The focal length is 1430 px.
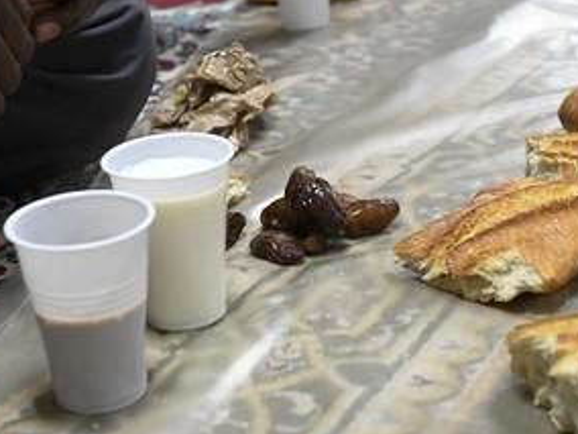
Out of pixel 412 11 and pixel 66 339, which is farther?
pixel 412 11

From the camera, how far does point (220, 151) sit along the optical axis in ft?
3.36

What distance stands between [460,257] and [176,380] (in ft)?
0.77

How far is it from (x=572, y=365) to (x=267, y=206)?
40 centimetres

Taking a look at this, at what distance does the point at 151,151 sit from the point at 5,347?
0.57ft

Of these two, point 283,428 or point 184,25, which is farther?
point 184,25

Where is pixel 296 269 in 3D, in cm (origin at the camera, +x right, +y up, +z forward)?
(1, -4, 114)

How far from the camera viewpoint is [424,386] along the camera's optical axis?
96 centimetres

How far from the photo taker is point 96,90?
53.4 inches

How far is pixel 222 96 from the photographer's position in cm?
146

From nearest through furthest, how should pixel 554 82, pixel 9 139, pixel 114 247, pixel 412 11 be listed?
pixel 114 247, pixel 9 139, pixel 554 82, pixel 412 11

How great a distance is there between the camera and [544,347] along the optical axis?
910 mm

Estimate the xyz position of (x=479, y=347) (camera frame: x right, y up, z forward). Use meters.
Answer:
(0.13, -0.09, 1.01)

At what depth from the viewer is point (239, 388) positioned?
0.97 meters

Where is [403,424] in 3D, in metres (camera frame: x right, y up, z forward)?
(0.07, -0.13, 0.92)

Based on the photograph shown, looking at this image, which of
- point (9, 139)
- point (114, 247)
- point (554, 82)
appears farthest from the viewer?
point (554, 82)

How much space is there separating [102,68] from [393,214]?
13.0 inches

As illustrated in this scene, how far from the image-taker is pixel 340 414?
0.93m

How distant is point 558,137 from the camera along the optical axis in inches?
49.4

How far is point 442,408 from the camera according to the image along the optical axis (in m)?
0.93

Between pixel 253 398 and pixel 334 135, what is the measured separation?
53 centimetres

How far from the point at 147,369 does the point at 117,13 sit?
479 mm

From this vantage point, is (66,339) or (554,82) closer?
(66,339)
